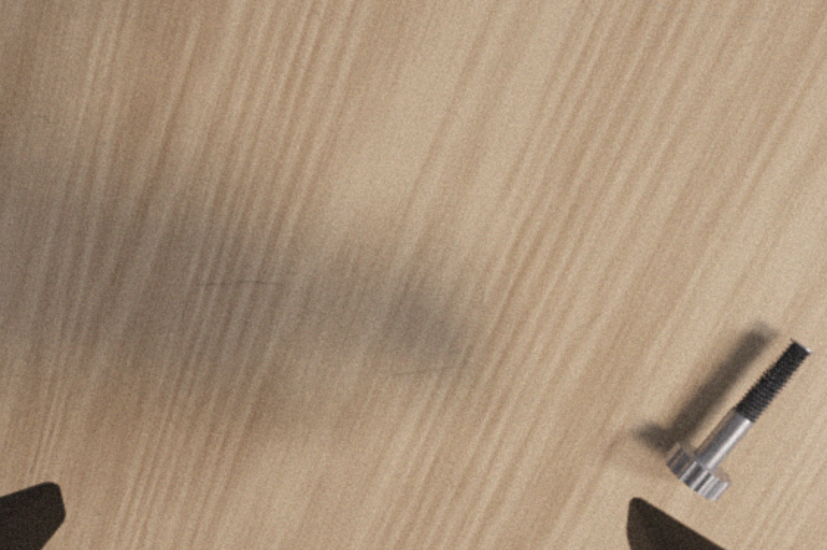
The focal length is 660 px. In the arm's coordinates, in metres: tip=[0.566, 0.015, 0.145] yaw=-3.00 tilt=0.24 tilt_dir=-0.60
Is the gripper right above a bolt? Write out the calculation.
Bolt: at (733, 428)
Going straight down, the gripper lands at: (424, 414)
Gap right in the picture: about 0.070 m
Gap up in the picture: about 0.005 m (measured in the arm's xy plane; from this camera angle, the point appears below the landing spot)
Picture right, in the arm's axes = (cos(yaw), sin(yaw)) = (cos(-3.00), sin(-3.00)) = (-0.990, -0.141)
Picture up, in the arm's axes = (-sin(yaw), cos(yaw)) = (0.141, -0.990)
Move = gap right * picture right + gap up * picture up = 0.070 * (-0.990, -0.141) + 0.005 * (0.141, -0.990) = (-0.069, -0.015) m
Goal = tip + move = (0.566, 0.015) + (-0.069, -0.015) = (0.497, 0.000) m
Distance to move = sqrt((-0.069)^2 + (-0.015)^2) = 0.071 m
Lined up (within 0.02 m)? 0.071 >= 0.02, so no
